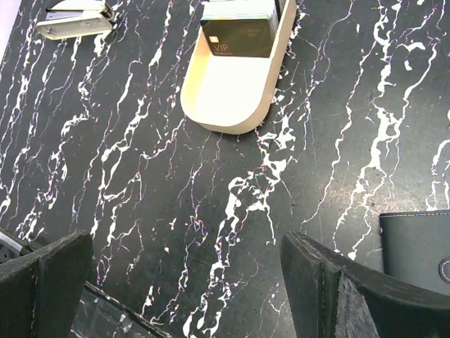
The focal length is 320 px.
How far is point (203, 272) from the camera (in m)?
0.394
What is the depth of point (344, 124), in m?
0.343
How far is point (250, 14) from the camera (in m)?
0.344
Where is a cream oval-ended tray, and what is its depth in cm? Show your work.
Pixel: (227, 93)
Edges: (194, 48), (278, 72)
Apparent span = sqrt((278 - 194)^2 + (72 - 48)^2) = 87 px
Real span ≈ 10.8 cm
Depth = focal length * real span / apparent span = 320 * 10.8 / 87 = 39.7 cm
